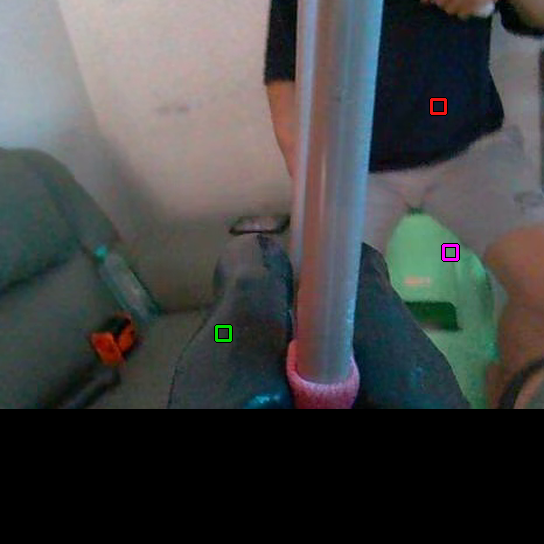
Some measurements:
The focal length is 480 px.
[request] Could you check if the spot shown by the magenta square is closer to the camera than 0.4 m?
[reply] no
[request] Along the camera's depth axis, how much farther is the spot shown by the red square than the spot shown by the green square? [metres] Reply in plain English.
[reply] The spot shown by the red square is 0.852 m farther back.
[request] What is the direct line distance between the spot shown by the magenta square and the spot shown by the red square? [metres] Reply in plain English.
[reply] ~0.315 m
